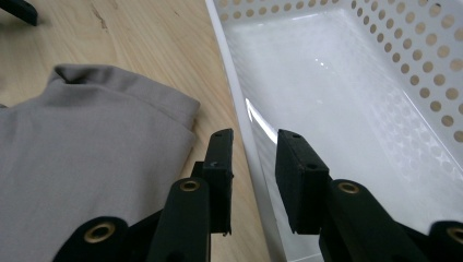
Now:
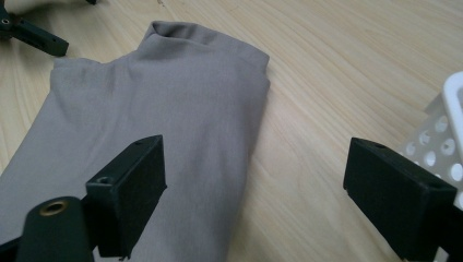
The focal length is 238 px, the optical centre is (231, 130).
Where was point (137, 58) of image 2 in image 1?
[42, 104]
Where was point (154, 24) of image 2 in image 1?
[58, 68]
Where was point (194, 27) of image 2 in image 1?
[112, 70]
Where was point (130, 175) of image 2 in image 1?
on the gripper
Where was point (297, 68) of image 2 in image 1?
[235, 114]
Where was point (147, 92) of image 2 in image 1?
[42, 149]
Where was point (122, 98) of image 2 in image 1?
[18, 153]
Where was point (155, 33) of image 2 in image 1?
[59, 78]
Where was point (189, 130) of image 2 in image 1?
[75, 203]
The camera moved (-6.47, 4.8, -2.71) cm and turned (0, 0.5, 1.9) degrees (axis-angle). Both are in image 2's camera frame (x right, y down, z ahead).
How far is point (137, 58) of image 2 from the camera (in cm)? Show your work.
In image 1: (42, 104)
Lens distortion: small
Without the rotation = (42, 104) rotated by (0, -0.5, -1.9) degrees = (38, 110)
Parallax in x = 38 - 137 = -99 px
Pixels from centre = 38 - 231 = -193 px
Depth = (focal length * move right - pixels from centre * move ahead) / parallax = (238 * (-6.47) - (-193) * (-2.71)) / (-99) = (-1539.86 - 523.03) / (-99) = -2062.89 / (-99) = 20.8 cm
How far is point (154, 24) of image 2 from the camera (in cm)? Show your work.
In image 1: (58, 68)
Lens distortion: small
Without the rotation = (58, 68) rotated by (0, -0.5, -1.9) degrees = (53, 73)
Parallax in x = 53 - 154 = -101 px
Pixels from centre = 53 - 231 = -178 px
Depth = (focal length * move right - pixels from centre * move ahead) / parallax = (238 * (-6.47) - (-178) * (-2.71)) / (-101) = (-1539.86 - 482.38) / (-101) = -2022.24 / (-101) = 20.0 cm
